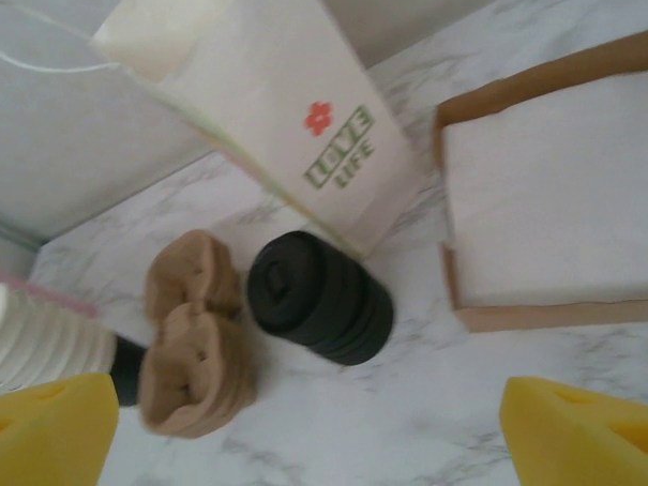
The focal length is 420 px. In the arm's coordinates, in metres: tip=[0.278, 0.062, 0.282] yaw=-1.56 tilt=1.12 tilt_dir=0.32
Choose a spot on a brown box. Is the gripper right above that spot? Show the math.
Brown box: at (626, 55)
Spot straight below the gripper: (520, 479)
Offset right in the picture: about 0.161 m
Offset up in the picture: about 0.285 m
Picture right, in the arm's axes = (cos(yaw), sin(yaw)) = (cos(-1.56), sin(-1.56)) = (0.011, -1.000)
Picture up, in the arm's axes = (-sin(yaw), cos(yaw)) = (1.000, 0.011)
Move = offset right * picture right + offset up * picture up = 0.161 * (0.011, -1.000) + 0.285 * (1.000, 0.011) = (0.287, -0.158) m
New position = tip + move = (0.278, 0.062) + (0.287, -0.158) = (0.565, -0.096) m
Length of the move = sqrt(0.287^2 + (-0.158)^2) = 0.328 m
Lined up (within 0.02 m)? 0.328 >= 0.02, so no
